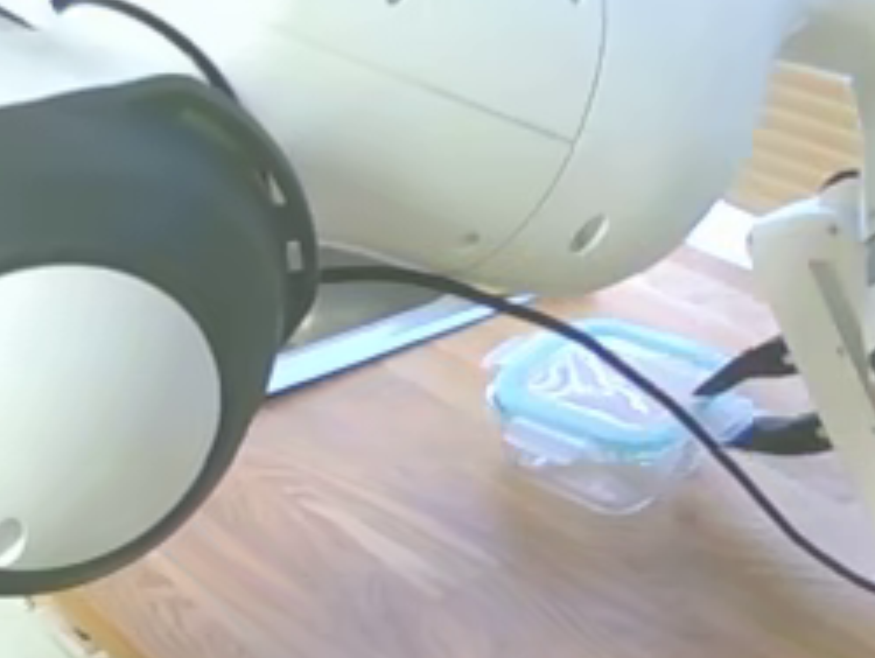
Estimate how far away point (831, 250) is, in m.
0.680
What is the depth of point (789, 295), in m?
0.714
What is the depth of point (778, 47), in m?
0.396
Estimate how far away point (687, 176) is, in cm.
35.8
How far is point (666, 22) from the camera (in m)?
0.351
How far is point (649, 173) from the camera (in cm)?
35.0
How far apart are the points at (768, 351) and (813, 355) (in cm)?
3.9
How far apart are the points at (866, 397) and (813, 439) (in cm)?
5.7
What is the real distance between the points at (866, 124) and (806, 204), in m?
0.138
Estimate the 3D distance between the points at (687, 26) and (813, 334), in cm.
38.2
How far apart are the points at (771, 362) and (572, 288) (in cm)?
41.2
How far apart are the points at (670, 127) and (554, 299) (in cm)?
5.5
